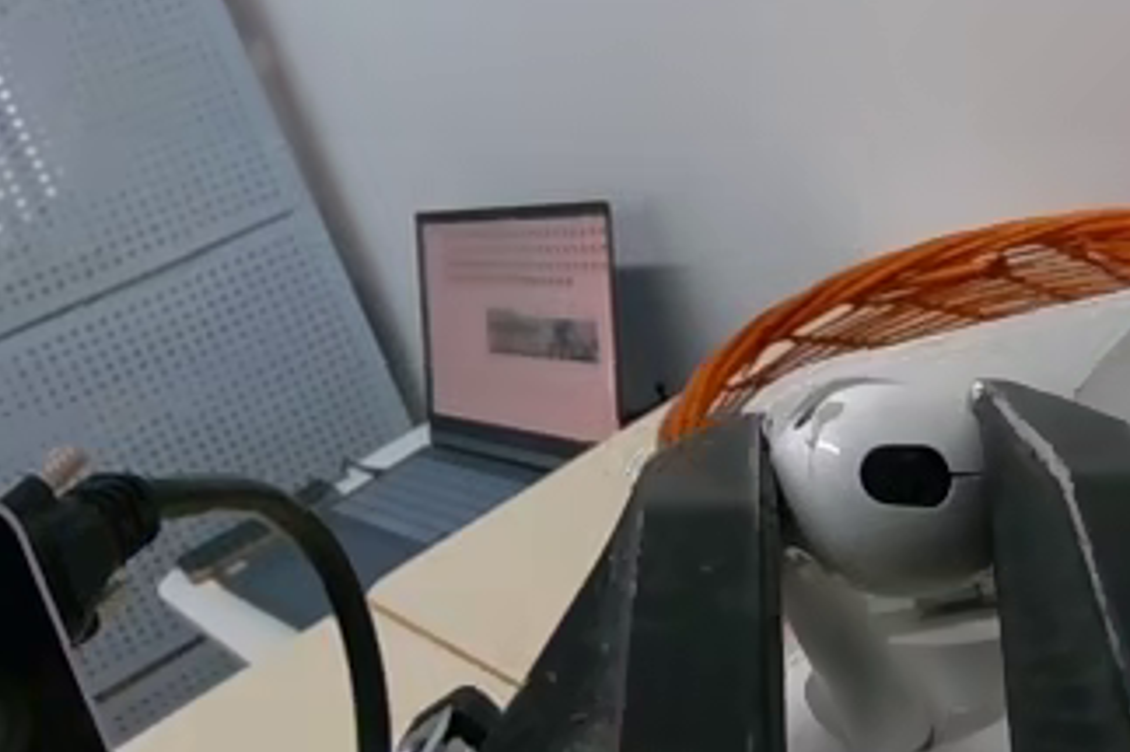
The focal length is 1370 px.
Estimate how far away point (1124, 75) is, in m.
0.69
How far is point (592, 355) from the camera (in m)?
1.00
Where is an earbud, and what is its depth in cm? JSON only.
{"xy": [876, 456], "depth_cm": 9.4}
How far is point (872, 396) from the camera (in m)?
0.10
